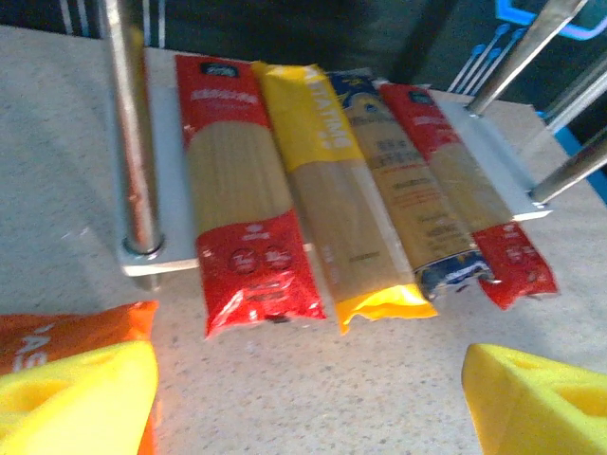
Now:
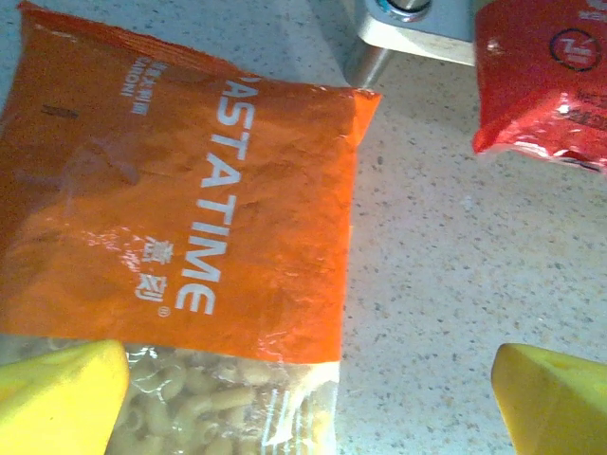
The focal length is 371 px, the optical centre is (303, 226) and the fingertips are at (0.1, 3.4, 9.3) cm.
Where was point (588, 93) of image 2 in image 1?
[255, 285]
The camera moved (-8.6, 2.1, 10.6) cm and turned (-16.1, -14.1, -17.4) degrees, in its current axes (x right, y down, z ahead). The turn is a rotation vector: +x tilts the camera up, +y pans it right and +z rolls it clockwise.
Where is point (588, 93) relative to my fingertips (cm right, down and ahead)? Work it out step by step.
In image 1: (255, 285)
Lens distortion: small
With the camera's turn undone = (255, 285) rotated by (16.1, 14.1, 17.4) degrees = (346, 178)
Parallax in x = 346 - 588 = -242 px
Pixels from centre = 346 - 303 = 43 px
Depth = (focal length * move right - pixels from centre * move ahead) / parallax = (371 * (-8.6) - 43 * 10.6) / (-242) = (-3190.6 - 455.8) / (-242) = -3646.4 / (-242) = 15.1 cm
Right of the camera: about 11.8 cm
Down from the camera: about -5.5 cm
From the fingertips = (right, down, depth) - fingertips = (11.8, -5.5, 15.1) - (0.1, 3.4, 9.3) = (11.7, -8.9, 5.8) cm
Would the fingertips close on that exact spot? no
